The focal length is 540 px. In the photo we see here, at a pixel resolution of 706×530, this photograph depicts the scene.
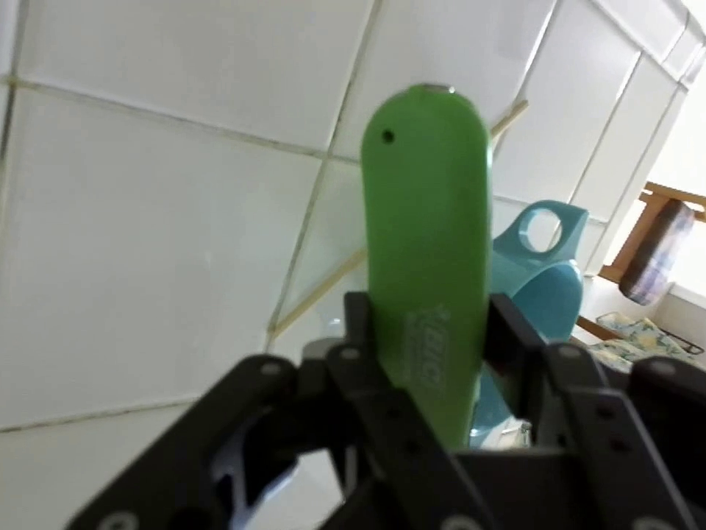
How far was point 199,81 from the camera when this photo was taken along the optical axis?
0.170 meters

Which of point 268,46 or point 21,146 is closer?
point 21,146

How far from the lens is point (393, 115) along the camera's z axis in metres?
0.133

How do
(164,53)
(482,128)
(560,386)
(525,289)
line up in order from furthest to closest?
(525,289)
(164,53)
(482,128)
(560,386)

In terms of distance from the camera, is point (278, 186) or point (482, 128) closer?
point (482, 128)

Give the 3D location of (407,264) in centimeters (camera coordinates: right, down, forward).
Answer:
(1.5, 0.0, 14.8)

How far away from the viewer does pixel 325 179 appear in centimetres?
22.2

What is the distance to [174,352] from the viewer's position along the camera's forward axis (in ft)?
0.685

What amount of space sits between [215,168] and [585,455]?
0.145m

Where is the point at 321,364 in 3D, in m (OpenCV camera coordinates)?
(-0.008, 0.024, 0.128)

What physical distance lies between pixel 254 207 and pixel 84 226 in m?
0.062

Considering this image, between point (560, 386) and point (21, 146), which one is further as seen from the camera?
point (21, 146)

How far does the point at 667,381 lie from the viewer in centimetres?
11.6

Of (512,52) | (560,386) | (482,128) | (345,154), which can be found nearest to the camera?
(560,386)

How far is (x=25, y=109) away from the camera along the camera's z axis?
0.463 ft

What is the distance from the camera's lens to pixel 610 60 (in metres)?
0.328

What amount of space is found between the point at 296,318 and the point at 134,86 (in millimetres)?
124

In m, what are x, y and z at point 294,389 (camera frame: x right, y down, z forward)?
(-0.013, 0.028, 0.119)

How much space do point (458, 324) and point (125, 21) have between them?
4.95 inches

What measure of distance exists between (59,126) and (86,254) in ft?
0.134

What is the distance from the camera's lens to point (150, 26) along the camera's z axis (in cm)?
15.3

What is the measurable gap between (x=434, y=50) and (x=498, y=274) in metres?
0.104

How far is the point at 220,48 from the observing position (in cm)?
16.9
